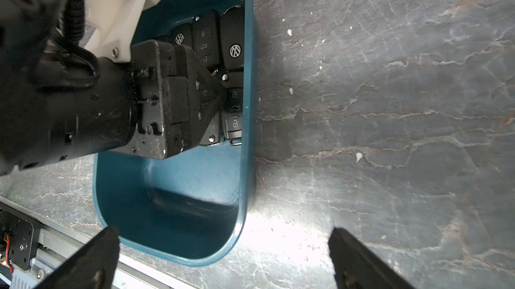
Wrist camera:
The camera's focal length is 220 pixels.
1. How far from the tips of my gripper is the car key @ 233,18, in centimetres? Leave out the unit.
19.5
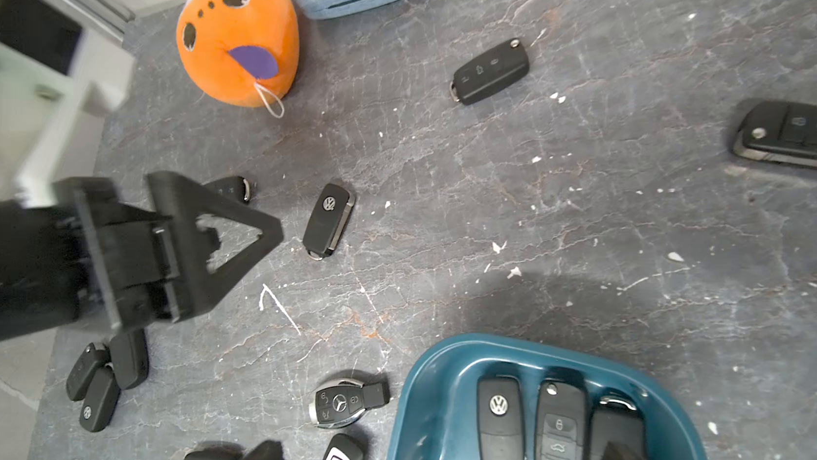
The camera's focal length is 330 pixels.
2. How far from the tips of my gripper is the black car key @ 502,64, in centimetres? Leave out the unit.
28.1
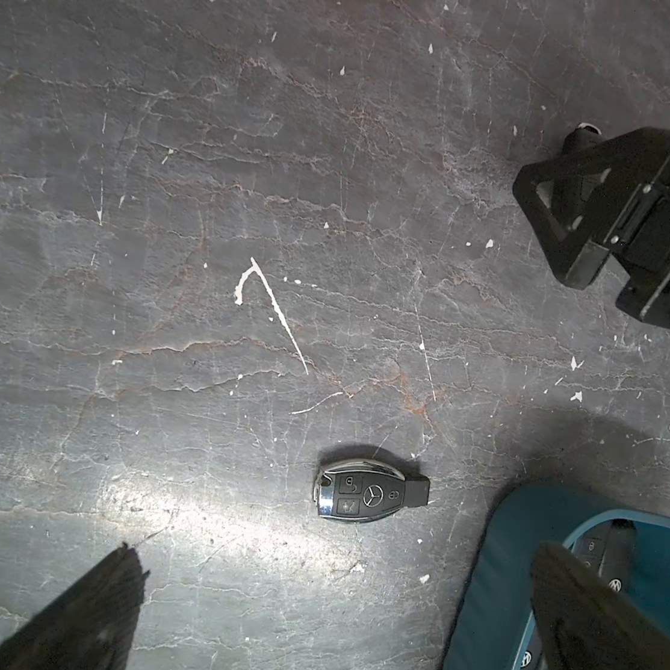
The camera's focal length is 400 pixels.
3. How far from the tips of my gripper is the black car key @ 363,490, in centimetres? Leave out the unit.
15.2
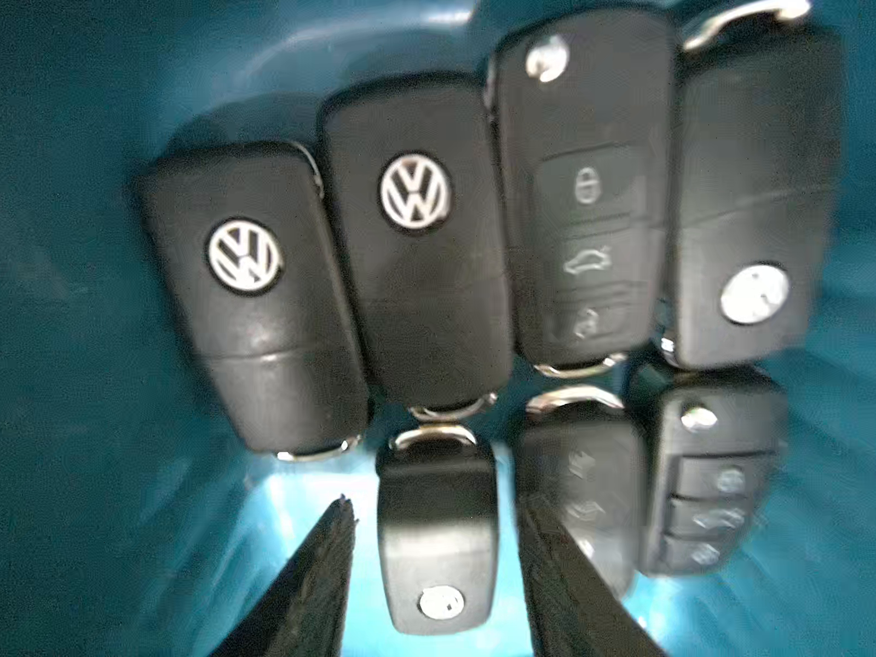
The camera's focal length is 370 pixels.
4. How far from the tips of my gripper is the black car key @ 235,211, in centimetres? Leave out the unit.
8.2
